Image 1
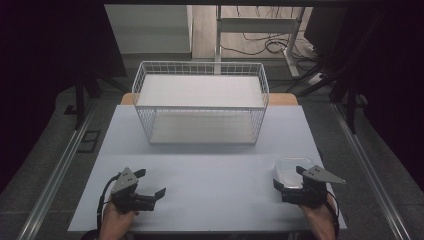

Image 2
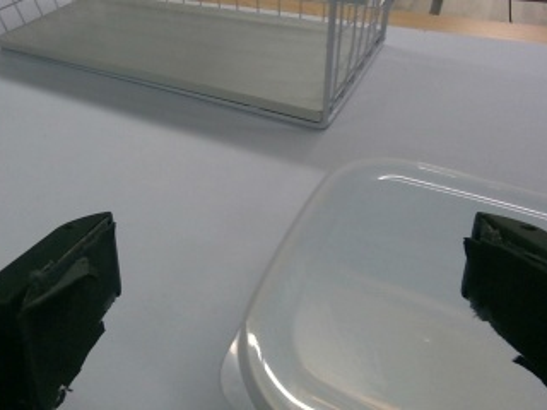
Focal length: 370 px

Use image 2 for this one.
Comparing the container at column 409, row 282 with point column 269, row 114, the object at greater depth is point column 269, row 114.
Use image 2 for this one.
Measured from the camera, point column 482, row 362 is 164 mm away.
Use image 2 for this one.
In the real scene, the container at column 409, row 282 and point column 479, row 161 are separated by 110 mm, point to point.
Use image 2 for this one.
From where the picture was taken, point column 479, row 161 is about 247 mm away.
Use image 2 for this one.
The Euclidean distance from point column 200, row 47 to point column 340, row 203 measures 223 mm.
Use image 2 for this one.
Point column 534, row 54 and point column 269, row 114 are 245 mm apart.
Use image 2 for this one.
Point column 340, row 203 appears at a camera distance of 229 mm.
